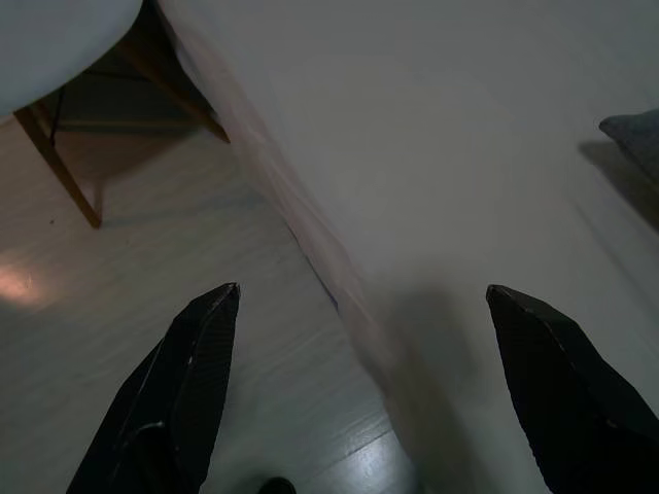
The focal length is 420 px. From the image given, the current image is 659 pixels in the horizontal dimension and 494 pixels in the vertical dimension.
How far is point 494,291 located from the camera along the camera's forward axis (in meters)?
0.110

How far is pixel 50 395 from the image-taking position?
0.799 m

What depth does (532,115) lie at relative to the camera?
13.45 inches

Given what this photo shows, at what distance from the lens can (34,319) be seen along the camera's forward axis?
2.770ft

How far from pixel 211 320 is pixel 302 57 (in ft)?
1.273

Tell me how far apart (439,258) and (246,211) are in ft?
2.017

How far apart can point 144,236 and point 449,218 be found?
29.09 inches

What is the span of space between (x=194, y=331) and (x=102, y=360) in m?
0.853

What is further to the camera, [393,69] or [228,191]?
[228,191]

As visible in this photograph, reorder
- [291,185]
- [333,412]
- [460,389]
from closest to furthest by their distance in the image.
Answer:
[460,389] < [291,185] < [333,412]

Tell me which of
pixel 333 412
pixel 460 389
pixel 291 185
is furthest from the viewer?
pixel 333 412

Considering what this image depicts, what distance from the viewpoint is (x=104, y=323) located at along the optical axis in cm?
81.7

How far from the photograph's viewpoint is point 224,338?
0.098 metres

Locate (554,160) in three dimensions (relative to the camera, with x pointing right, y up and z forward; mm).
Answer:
(170, 63, 319)

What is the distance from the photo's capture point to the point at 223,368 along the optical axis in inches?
3.72

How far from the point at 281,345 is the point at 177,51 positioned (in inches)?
20.49

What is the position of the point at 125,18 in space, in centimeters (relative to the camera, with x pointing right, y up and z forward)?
(-29.1, 31.4, 58.1)

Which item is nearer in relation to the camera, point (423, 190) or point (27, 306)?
point (423, 190)

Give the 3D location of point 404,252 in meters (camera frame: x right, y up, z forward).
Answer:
(0.053, -0.008, 0.308)

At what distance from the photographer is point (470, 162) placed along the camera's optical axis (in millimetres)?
330

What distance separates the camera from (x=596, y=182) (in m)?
0.305

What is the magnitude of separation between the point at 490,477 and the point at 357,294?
0.464 ft

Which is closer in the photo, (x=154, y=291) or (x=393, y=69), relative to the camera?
(x=393, y=69)
